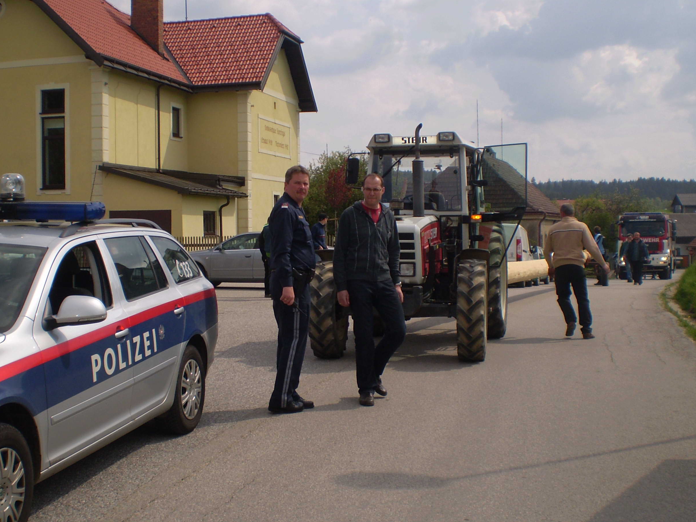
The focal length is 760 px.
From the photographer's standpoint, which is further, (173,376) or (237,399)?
(237,399)

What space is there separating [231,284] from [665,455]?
18158 mm

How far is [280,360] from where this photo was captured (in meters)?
6.42

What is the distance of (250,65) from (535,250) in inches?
604

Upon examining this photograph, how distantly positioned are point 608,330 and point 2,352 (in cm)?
993

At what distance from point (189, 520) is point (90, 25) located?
79.3 ft

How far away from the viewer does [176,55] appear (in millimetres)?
29390

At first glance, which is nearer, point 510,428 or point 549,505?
point 549,505

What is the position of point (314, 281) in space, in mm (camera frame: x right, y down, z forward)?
(-399, 240, 8984)

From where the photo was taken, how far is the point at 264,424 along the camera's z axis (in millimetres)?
6109

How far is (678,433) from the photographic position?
5.84 metres

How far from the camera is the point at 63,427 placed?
4190 mm

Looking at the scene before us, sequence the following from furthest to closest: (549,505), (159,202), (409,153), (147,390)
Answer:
(159,202) > (409,153) > (147,390) > (549,505)

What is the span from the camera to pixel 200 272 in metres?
6.70

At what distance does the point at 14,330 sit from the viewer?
395cm

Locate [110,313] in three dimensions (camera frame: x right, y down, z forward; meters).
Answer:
(-1.50, 0.33, 4.81)

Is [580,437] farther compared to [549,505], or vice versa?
[580,437]

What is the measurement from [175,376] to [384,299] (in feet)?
6.99

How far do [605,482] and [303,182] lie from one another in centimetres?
333

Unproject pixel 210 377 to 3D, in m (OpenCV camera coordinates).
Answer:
(-1.46, 1.24, 8.09)

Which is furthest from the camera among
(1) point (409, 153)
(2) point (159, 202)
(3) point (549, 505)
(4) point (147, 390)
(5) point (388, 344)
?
(2) point (159, 202)

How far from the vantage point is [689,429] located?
19.5ft

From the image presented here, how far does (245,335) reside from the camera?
36.8 feet
